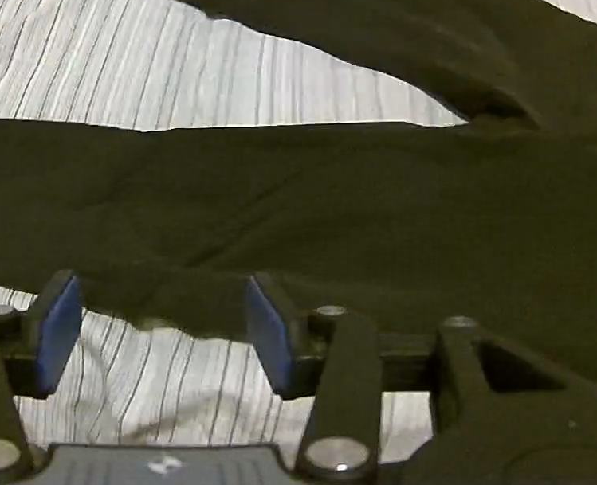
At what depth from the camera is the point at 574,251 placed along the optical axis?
1.595ft

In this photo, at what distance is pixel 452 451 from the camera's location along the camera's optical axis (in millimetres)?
69

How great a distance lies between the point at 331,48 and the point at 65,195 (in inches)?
12.09

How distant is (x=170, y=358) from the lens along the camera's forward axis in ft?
1.307

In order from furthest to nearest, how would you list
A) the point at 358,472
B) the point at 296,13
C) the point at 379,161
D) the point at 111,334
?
1. the point at 296,13
2. the point at 379,161
3. the point at 111,334
4. the point at 358,472

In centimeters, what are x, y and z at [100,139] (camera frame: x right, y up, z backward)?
(-16.4, 8.5, -47.3)

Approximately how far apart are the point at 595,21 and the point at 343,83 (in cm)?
40.3

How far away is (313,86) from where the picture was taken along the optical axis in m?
0.559

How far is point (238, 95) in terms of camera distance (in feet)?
1.762

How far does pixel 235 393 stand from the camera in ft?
1.264

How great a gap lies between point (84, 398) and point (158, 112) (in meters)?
0.257

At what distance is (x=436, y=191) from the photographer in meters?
0.489

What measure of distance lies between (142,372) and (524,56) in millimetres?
510

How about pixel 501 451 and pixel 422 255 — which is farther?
pixel 422 255

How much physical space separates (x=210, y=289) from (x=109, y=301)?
2.84 inches

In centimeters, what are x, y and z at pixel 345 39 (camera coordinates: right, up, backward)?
(5.3, 20.6, -59.2)

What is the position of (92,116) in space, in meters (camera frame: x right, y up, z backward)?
(-0.178, 0.109, -0.489)

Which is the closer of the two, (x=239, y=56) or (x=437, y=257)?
(x=437, y=257)

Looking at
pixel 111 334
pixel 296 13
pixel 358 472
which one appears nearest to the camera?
pixel 358 472

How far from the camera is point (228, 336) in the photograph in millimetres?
414

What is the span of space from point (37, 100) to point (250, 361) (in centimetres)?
30.1

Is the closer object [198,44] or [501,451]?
[501,451]

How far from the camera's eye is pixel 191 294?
1.387 feet
